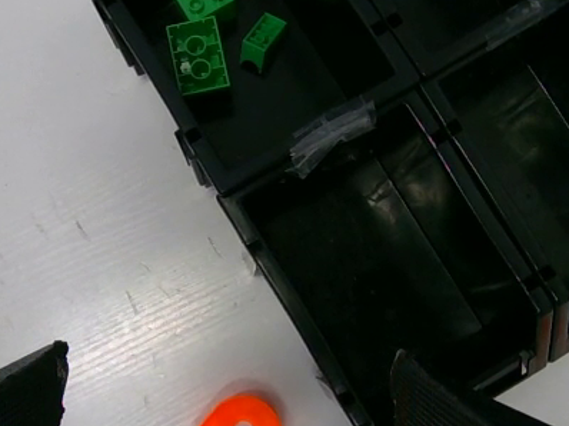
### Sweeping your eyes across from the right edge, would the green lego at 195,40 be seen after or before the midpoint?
after

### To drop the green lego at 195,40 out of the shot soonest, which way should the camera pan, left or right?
right

